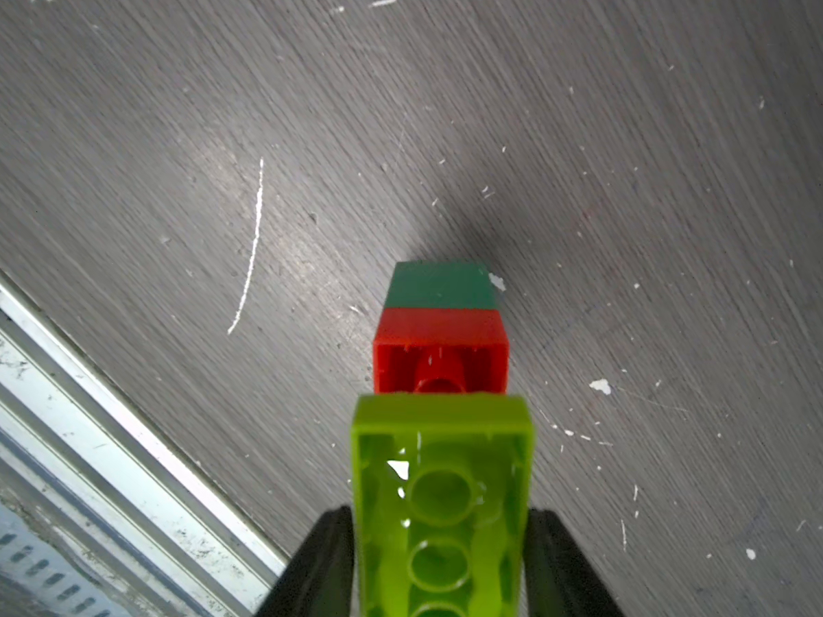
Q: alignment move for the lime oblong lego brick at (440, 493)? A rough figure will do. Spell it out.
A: Left zero centimetres; up two centimetres
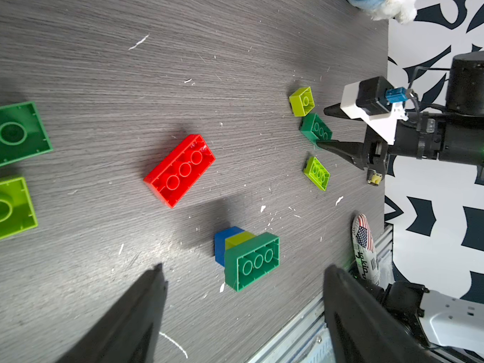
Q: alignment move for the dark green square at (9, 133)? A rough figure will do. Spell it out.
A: Left fourteen centimetres; up three centimetres
